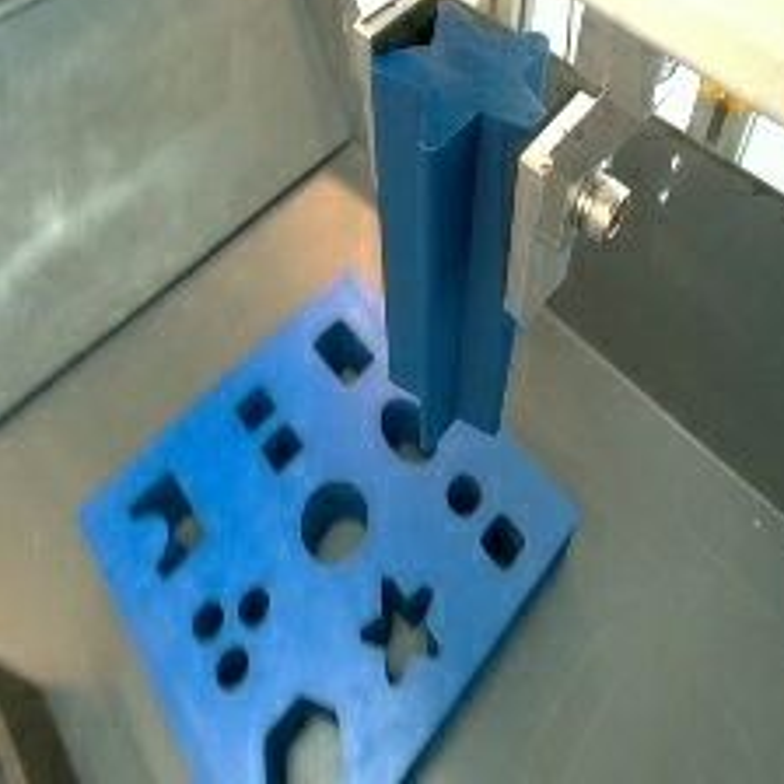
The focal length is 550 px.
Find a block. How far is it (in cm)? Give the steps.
Position in the image: (288, 554)
Opposite edges: (175, 420), (450, 714)
Size in pixels = sqrt((450 - 175)^2 + (714 - 420)^2) = 403 px
True size: about 23.5 cm
Distance = focal length * true size / size in pixels = 550 * 23.5 / 403 = 32.1 cm
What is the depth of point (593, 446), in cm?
42.1
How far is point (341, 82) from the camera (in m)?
0.576
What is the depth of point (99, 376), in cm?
46.2
